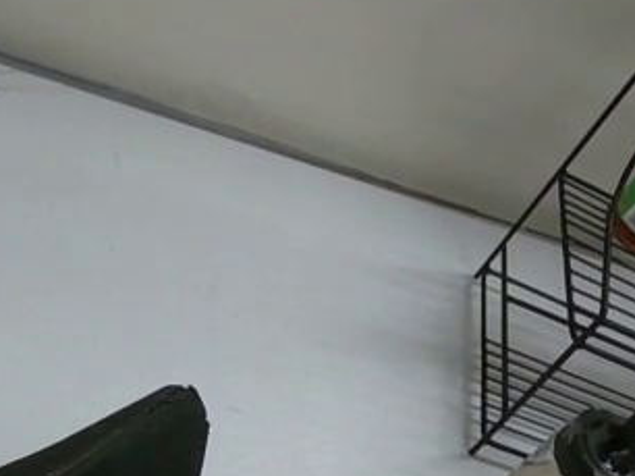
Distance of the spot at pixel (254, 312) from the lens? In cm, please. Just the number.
60.0
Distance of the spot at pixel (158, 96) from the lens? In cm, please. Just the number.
73.3
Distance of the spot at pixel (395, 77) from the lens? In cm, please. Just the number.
72.1
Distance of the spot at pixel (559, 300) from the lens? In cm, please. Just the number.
74.5
